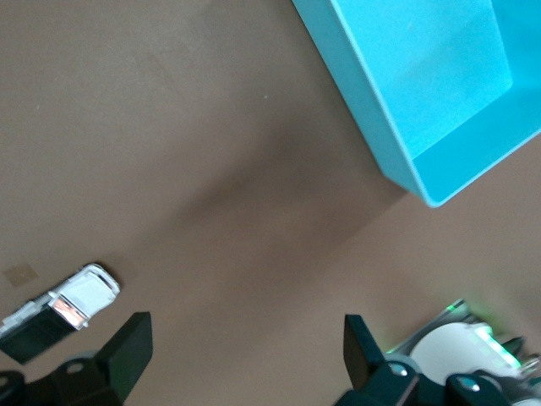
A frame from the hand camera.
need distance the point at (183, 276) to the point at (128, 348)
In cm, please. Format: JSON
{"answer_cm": 30.8}
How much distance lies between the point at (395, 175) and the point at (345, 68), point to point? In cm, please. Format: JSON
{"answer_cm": 14.4}
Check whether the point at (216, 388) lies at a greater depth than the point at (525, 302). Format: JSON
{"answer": false}
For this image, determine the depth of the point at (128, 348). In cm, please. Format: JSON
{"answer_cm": 12.5}
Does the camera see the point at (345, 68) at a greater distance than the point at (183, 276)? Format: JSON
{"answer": false}
